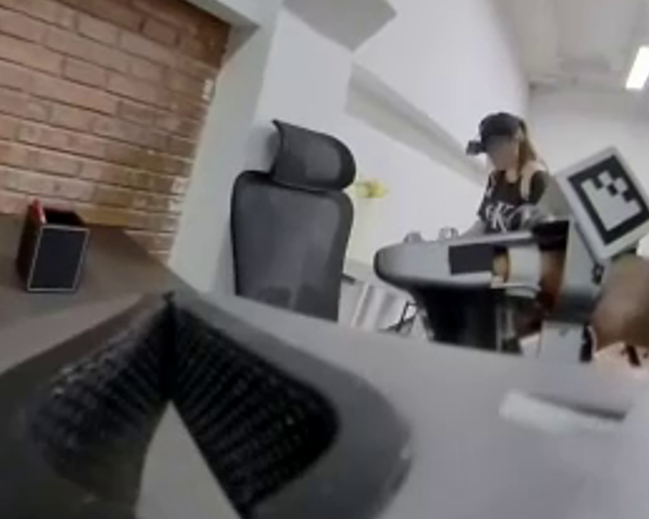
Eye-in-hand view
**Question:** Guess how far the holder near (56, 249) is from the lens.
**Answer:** 47.9 cm

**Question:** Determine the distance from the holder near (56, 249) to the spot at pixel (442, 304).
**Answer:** 50.2 cm

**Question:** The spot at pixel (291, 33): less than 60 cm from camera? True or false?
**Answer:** false

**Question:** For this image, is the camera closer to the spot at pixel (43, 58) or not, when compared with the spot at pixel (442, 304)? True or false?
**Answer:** false

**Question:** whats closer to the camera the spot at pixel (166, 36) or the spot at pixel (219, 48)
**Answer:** the spot at pixel (166, 36)

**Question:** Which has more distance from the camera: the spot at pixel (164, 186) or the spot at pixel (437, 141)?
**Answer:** the spot at pixel (437, 141)

